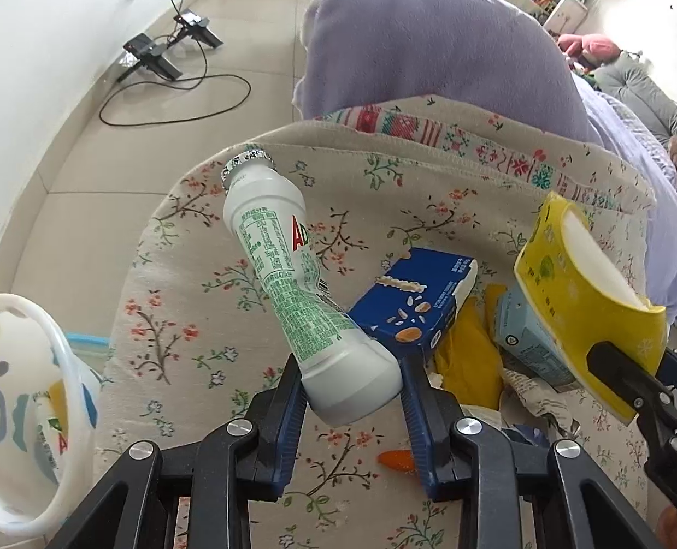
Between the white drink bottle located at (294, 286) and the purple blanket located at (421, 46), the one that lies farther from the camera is the purple blanket.
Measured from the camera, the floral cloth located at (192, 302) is 21.5 cm away.
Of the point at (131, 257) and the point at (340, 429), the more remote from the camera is the point at (131, 257).
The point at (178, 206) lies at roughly 24.6 cm from the camera.
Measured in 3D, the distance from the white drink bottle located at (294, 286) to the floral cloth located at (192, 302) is 12.8 cm.
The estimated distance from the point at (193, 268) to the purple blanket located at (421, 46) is 23.3 cm.
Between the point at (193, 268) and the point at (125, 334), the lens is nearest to the point at (125, 334).
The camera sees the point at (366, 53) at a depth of 20.8 cm.
